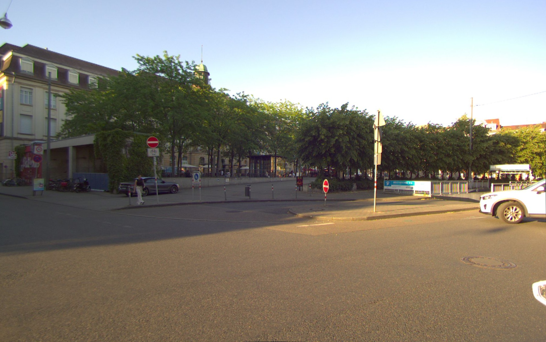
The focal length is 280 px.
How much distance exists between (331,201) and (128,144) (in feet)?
58.7

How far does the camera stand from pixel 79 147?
29.3 meters

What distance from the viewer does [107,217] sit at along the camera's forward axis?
34.4 ft

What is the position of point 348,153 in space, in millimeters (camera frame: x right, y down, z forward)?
(6084, -1555, 23088)

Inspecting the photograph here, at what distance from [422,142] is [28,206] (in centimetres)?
3499

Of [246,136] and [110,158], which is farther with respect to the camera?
[246,136]

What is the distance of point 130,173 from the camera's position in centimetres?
2377

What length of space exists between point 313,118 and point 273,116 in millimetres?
20903

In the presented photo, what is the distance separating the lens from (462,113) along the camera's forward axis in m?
36.7

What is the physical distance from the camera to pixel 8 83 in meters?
46.2

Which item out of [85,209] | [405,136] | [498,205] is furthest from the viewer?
[405,136]

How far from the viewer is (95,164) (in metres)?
30.6

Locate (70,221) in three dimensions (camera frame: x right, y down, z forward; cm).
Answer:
(-689, 155, 945)

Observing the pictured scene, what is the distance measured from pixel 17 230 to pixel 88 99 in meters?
33.1

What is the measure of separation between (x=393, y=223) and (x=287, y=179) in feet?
105

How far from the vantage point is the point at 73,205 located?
48.8 feet

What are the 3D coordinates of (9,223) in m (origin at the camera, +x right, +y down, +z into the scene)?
(-8.45, 1.53, 8.90)

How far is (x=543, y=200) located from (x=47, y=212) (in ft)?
60.2

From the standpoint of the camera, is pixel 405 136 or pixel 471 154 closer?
pixel 405 136

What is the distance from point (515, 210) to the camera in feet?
31.2

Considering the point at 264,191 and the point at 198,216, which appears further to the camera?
the point at 264,191

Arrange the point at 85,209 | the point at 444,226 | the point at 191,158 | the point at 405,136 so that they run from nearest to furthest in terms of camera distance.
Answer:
1. the point at 444,226
2. the point at 85,209
3. the point at 405,136
4. the point at 191,158

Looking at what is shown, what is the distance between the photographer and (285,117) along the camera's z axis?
45926mm
